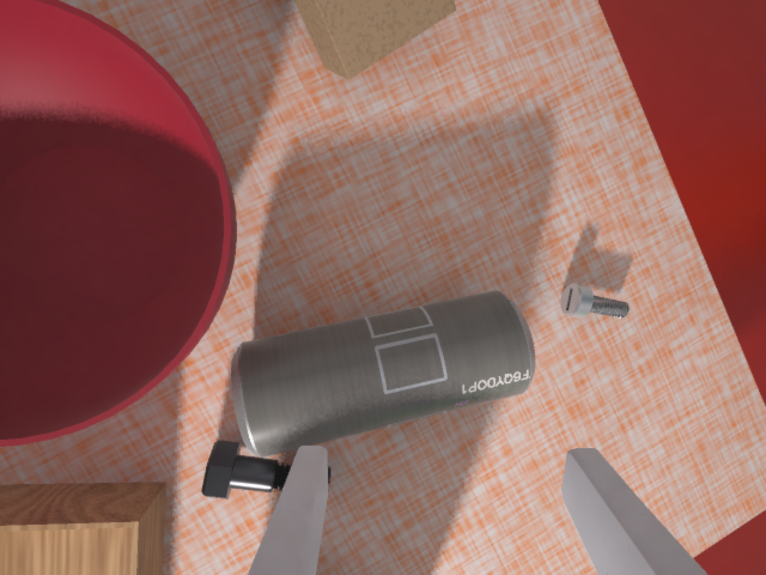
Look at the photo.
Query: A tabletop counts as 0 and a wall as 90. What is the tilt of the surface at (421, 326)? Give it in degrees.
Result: 48°
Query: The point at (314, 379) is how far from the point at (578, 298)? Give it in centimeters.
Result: 14.8 cm
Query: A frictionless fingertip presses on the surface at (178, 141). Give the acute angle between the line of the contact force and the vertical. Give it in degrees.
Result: 53°
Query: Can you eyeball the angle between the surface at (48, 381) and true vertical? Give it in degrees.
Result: 32°
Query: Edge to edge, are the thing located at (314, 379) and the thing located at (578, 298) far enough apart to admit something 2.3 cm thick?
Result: Yes
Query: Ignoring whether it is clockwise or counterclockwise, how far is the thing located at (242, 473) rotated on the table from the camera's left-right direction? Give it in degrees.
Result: 11°
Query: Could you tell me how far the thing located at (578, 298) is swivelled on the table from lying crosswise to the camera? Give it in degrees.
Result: 11°
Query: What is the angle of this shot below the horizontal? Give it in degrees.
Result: 81°
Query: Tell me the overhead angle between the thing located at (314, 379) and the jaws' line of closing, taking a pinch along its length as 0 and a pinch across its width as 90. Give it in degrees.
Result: 11°
